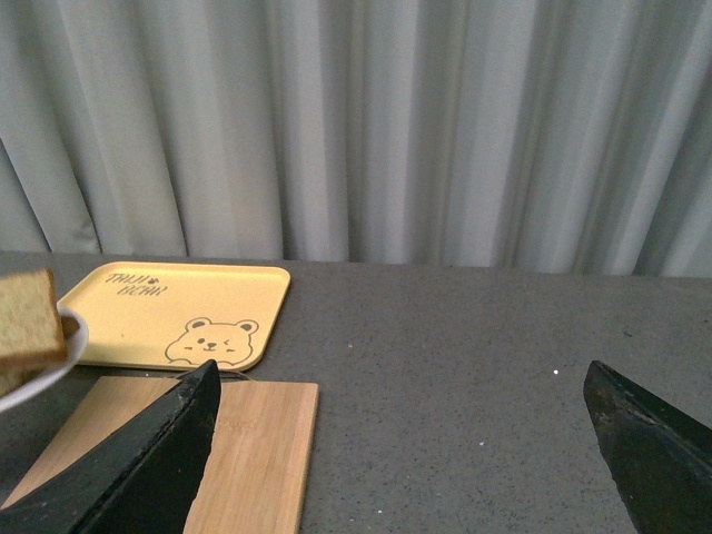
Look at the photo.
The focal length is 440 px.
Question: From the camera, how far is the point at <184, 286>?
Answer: Approximately 65.9 centimetres.

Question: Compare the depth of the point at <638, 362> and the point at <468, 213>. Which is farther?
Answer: The more distant is the point at <468, 213>.

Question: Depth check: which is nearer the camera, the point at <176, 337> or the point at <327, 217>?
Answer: The nearer one is the point at <176, 337>.

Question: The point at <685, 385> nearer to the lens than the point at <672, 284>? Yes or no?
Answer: Yes.

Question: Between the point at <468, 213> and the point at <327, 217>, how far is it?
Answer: 22.1 centimetres

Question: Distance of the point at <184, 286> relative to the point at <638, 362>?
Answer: Somewhere around 61.1 centimetres.

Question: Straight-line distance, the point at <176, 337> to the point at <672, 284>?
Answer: Roughly 71.5 centimetres.

